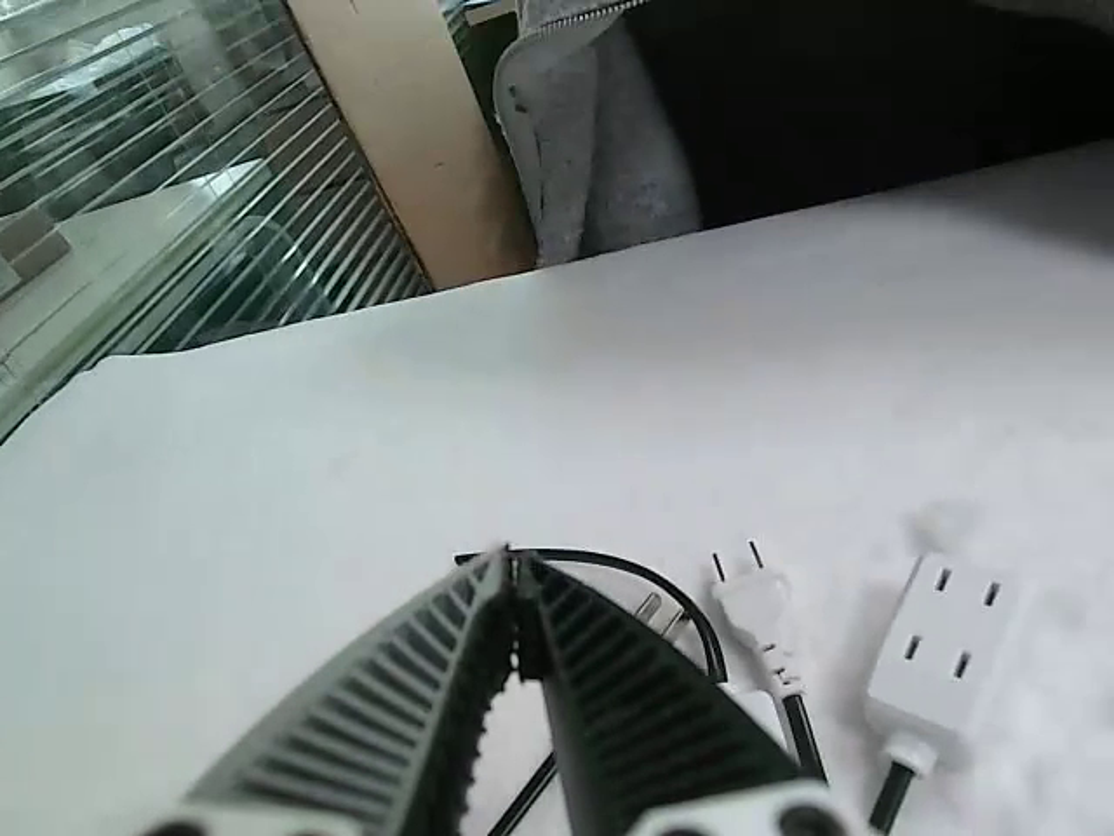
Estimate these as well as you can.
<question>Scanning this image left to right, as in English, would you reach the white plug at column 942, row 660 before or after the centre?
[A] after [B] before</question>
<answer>A</answer>
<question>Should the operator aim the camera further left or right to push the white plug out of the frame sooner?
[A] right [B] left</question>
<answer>B</answer>
